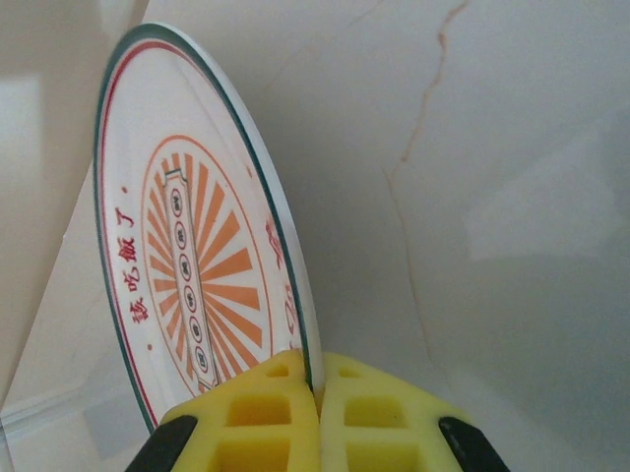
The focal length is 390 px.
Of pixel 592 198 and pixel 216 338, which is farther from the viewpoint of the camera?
pixel 216 338

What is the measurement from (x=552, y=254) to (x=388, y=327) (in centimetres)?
4.7

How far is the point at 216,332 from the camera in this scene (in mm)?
154

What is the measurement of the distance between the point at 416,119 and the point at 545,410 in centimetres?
7.3

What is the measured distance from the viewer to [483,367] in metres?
0.093

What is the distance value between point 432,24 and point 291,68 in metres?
0.046

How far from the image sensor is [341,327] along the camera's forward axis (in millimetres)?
121

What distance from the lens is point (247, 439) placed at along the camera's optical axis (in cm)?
5.9

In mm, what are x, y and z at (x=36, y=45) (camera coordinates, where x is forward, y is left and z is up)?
(174, 126, 87)

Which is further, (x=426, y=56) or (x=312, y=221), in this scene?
(x=312, y=221)

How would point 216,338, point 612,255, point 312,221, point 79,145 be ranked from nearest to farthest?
point 612,255 → point 312,221 → point 216,338 → point 79,145

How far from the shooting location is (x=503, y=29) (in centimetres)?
8.0

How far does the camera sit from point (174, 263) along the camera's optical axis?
0.544 feet

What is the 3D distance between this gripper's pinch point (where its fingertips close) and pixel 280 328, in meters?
0.033

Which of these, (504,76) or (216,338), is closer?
(504,76)

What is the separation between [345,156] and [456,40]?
0.131ft

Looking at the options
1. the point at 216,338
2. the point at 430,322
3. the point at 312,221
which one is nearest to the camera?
the point at 430,322

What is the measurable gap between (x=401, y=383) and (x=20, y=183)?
0.864 feet

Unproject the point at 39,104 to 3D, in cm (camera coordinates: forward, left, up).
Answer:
(19.9, 14.2, 6.8)

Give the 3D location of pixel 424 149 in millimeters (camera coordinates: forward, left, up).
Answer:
(95, -28, 21)

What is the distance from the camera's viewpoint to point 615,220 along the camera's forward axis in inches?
2.85

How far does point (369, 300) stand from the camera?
11.2cm

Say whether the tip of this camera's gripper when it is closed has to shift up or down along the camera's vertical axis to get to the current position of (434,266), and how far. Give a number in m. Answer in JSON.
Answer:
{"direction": "up", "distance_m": 0.026}

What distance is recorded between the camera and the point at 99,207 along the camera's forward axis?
18.8 centimetres

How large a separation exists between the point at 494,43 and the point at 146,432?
0.853ft

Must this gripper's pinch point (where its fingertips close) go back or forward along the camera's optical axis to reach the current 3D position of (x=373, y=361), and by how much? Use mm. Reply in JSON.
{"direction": "forward", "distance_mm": 20}

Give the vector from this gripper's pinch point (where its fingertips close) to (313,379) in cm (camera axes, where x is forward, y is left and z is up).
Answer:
(-1.8, 0.1, 0.6)
